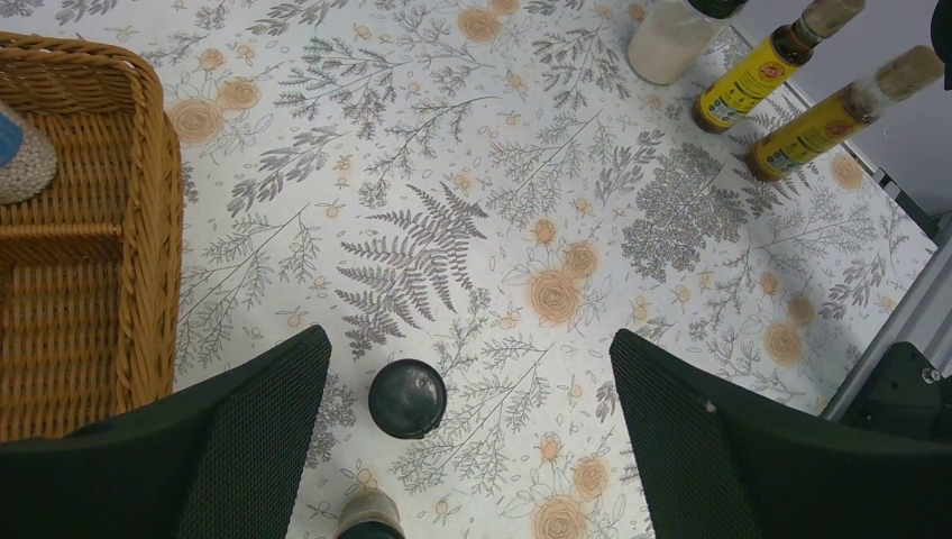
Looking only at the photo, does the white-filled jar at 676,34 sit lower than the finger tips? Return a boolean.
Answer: False.
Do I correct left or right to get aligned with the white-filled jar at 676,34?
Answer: It's right for the white-filled jar at 676,34.
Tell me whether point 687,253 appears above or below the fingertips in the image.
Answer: Point 687,253 appears above the fingertips in the image.
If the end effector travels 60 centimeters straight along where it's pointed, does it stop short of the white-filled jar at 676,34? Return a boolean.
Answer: False
